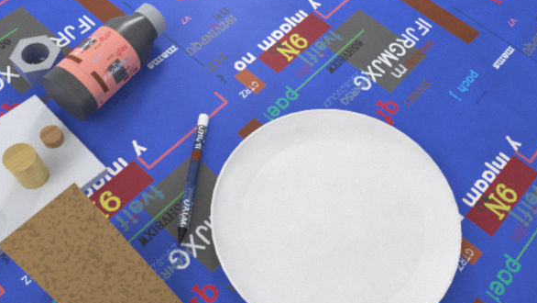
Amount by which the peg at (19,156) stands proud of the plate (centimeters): 3 centimetres
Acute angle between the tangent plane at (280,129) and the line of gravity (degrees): 61°
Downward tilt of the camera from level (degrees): 60°
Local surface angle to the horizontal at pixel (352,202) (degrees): 0°
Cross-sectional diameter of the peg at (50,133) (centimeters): 2 centimetres
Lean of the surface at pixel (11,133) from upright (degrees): 90°
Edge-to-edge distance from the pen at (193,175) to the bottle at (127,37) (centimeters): 7 centimetres
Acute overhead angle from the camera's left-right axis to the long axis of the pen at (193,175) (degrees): 84°
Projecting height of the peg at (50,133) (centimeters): 1 centimetre
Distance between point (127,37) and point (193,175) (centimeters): 13 centimetres
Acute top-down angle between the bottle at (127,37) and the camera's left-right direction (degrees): 55°
